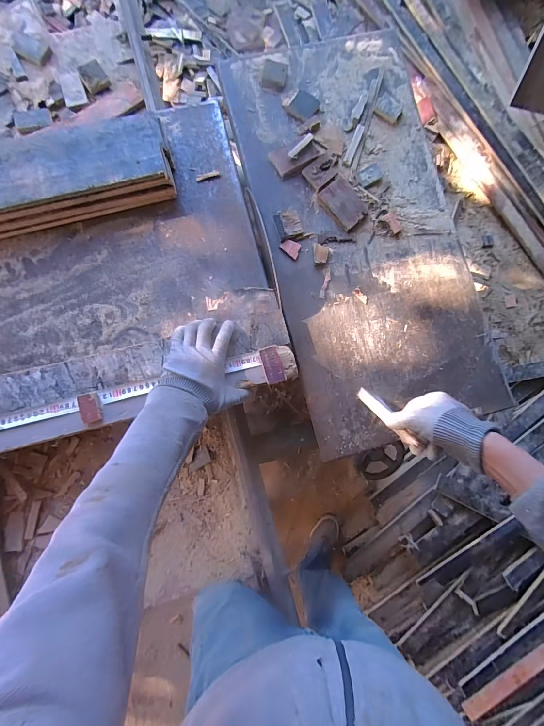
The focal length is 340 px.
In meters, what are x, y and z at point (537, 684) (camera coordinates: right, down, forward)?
(1.000, 1.210, 1.275)

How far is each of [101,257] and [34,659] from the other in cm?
59.2

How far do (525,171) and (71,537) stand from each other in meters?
1.940

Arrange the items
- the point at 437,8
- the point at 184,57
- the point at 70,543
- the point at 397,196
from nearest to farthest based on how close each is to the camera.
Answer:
the point at 70,543 → the point at 397,196 → the point at 184,57 → the point at 437,8

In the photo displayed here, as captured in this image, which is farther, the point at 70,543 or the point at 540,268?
the point at 540,268

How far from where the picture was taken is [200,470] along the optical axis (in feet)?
2.174

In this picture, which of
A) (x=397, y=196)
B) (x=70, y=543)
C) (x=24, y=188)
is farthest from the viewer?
(x=397, y=196)

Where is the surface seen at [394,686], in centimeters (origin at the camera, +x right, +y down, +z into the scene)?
(14.6, 38.5, 40.3)

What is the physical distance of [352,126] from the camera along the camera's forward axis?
2.243 ft

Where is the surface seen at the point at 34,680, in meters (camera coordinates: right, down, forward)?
(-0.135, 0.180, 0.193)

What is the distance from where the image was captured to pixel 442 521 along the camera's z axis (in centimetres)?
127.5

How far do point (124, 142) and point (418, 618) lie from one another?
1742 mm

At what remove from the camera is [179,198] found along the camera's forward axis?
0.644 m

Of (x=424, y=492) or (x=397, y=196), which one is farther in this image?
(x=424, y=492)

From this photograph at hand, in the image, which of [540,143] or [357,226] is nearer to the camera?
[357,226]

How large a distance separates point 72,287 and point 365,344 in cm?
55.8

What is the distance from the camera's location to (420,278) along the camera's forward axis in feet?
2.209

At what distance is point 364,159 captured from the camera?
2.241 ft

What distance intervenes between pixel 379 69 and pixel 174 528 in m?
1.017

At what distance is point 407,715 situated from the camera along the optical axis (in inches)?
14.91

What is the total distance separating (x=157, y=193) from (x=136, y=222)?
6.9 cm

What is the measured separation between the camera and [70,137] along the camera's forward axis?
59.1cm

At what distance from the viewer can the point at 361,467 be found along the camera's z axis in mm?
773
